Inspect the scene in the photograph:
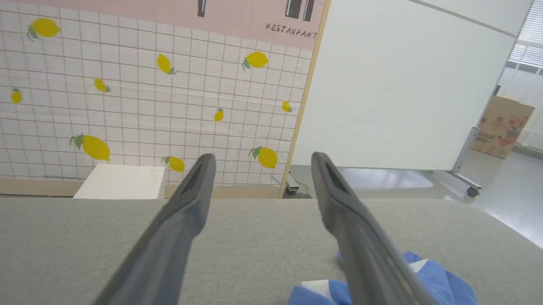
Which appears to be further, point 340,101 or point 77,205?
point 340,101

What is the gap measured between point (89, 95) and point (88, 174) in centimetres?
27.5

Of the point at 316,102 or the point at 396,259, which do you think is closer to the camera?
the point at 396,259

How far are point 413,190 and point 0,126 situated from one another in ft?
5.948

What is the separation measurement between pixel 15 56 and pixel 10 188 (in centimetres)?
44.8

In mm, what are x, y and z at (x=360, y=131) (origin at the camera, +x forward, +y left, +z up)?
(1234, -441, 107)

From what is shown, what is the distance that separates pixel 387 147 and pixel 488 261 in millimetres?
999

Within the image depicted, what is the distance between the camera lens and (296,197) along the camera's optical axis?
1.108 meters

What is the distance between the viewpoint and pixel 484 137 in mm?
2182

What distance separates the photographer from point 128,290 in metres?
0.052

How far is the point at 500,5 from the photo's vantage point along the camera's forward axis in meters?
1.164

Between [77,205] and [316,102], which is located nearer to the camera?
[77,205]

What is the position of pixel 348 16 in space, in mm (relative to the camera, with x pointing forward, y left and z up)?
(961, -305, 543)

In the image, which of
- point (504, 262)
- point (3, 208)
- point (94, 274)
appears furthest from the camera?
point (504, 262)

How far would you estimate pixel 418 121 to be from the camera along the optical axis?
131.5 centimetres

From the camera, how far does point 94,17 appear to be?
1.937 feet

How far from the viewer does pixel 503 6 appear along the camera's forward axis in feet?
3.845

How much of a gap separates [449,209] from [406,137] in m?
0.878

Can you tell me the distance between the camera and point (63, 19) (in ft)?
1.874

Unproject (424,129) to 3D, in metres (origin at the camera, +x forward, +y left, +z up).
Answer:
(1.354, -0.824, 0.124)

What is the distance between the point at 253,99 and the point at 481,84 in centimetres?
130.5

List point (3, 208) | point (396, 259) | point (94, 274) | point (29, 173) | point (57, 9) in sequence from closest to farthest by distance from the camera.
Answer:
point (396, 259) < point (94, 274) < point (3, 208) < point (57, 9) < point (29, 173)

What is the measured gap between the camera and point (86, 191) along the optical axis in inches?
25.66
